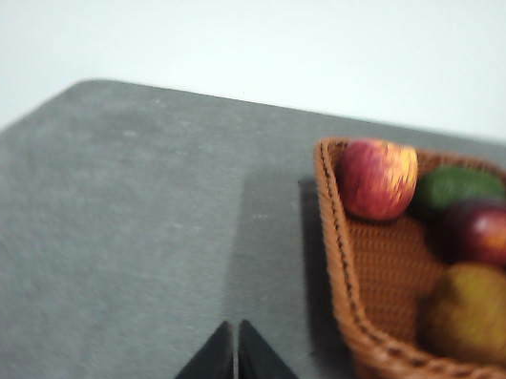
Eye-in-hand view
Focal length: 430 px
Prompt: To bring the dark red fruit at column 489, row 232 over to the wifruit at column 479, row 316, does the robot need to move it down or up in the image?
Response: down

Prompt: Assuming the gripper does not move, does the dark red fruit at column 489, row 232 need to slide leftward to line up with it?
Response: yes

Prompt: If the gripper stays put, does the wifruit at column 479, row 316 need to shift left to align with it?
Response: yes

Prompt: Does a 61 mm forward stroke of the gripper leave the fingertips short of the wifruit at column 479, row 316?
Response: yes

